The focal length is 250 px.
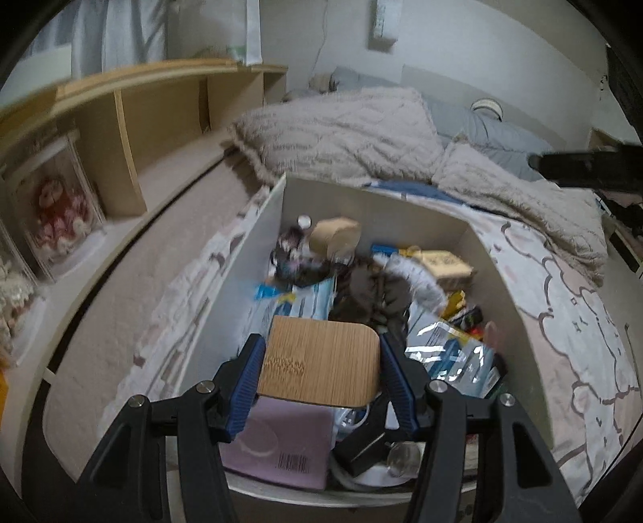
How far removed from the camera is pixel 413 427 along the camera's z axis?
6.2 centimetres

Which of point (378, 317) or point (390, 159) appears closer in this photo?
point (378, 317)

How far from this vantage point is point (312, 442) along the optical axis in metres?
0.129

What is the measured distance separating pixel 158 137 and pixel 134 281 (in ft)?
1.925

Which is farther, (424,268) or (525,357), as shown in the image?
(424,268)

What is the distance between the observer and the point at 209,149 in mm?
637

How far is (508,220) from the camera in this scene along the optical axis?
48.2cm

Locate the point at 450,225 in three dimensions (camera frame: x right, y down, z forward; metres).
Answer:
(0.182, -0.070, 0.305)

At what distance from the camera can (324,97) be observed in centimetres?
62.7

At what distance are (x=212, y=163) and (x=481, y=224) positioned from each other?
2.272ft

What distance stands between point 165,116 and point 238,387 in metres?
0.887

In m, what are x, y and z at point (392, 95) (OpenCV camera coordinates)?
(0.242, -0.596, 0.629)

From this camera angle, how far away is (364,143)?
55.9 centimetres

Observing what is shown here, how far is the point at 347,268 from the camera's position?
25.8cm

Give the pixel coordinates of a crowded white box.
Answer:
(257,241)

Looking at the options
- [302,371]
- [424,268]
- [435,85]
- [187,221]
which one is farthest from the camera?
[435,85]

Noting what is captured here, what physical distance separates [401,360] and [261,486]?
0.419ft

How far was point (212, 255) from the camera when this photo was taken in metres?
0.309
